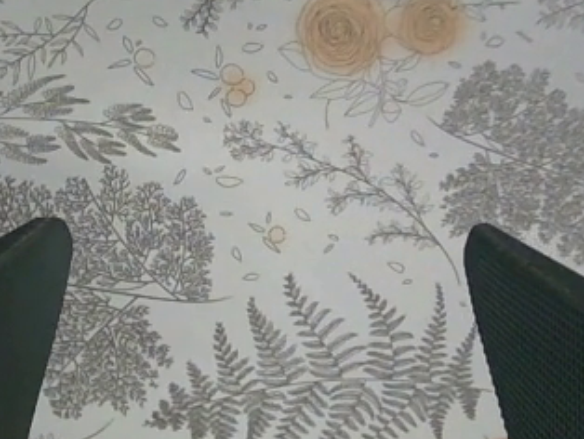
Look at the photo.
1. closer to camera: the point at 129,25 or the point at 534,237?
a) the point at 534,237
b) the point at 129,25
b
2. Which has the lower depth value, the point at 460,244 or the point at 575,345?
a) the point at 460,244
b) the point at 575,345
b
3. How far away from the viewer does the point at 504,147 sit?
a) 34 cm
b) 17 cm
a
4. checking depth order, the point at 449,175 or the point at 25,38 nearer the camera?
a) the point at 449,175
b) the point at 25,38
b
5. Kindly provide the distance between the point at 129,25 and the point at 25,38.
a) 4 cm
b) 6 cm
a
